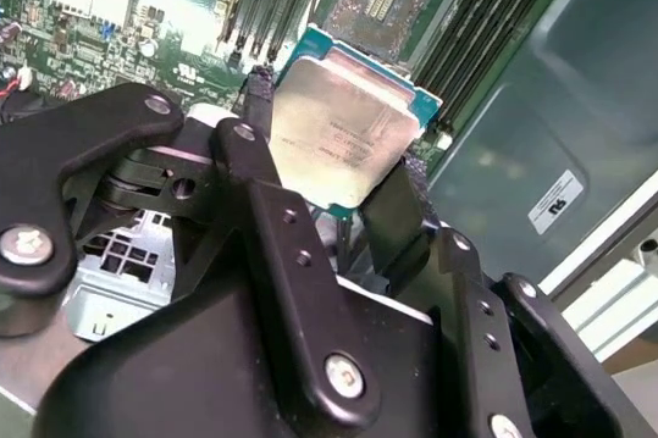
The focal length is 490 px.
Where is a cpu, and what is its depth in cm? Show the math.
Pixel: (346, 128)
Endpoints: (274, 90), (396, 162)
Apparent size = sqrt((396 - 274)**2 + (162 - 90)**2) = 142 px
True size ~ 4.3 cm
Distance = focal length * true size / apparent size = 490 * 4.3 / 142 = 14.8 cm
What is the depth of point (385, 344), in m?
0.081
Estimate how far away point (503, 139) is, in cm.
28.2
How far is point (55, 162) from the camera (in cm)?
7.5
